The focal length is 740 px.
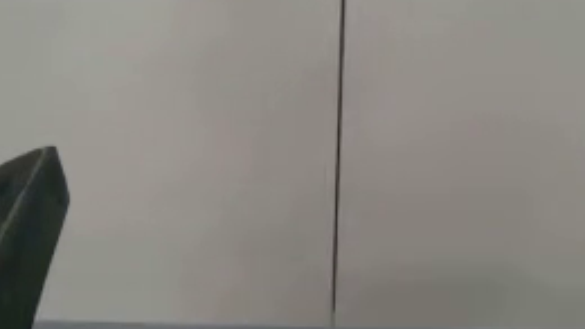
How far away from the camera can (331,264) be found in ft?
2.105

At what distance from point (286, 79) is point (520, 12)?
16.1cm

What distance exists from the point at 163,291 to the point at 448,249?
260 millimetres

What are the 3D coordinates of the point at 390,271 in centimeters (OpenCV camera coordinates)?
(8.5, 9.5, 64.7)

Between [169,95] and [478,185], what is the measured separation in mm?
250

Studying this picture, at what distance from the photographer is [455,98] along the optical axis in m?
0.525

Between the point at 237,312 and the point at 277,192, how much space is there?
15.8 centimetres

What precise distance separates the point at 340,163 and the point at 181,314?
9.27 inches

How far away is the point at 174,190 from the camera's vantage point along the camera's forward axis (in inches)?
22.93

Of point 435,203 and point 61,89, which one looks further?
point 435,203

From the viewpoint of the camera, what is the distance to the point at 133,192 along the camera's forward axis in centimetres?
58.4

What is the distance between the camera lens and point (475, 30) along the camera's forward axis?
0.489 meters

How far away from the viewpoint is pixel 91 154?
1.830ft

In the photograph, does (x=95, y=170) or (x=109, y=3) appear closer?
(x=109, y=3)

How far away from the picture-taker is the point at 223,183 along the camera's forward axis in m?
0.579

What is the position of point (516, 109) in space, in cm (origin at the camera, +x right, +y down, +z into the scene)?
(16.0, -3.9, 53.1)

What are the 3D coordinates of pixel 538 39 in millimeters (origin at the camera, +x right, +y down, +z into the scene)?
(163, -83, 494)

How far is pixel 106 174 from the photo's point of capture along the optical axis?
0.572m

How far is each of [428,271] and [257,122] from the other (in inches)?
8.69

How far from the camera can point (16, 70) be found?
1.670ft

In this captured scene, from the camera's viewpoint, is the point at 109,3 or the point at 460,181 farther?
the point at 460,181
